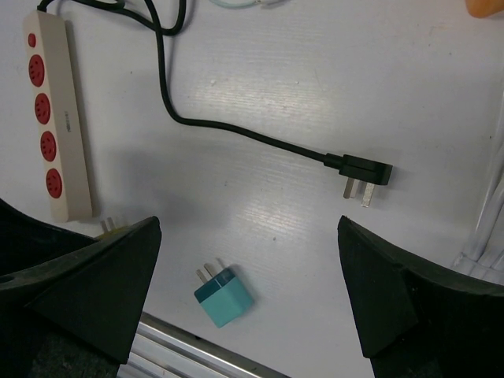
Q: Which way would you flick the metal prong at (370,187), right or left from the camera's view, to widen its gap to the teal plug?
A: Right.
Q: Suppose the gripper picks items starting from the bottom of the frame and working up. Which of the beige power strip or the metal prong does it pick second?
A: The beige power strip.
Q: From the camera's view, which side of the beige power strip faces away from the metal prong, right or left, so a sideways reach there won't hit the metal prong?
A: Left.
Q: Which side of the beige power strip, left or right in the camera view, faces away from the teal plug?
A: Left.
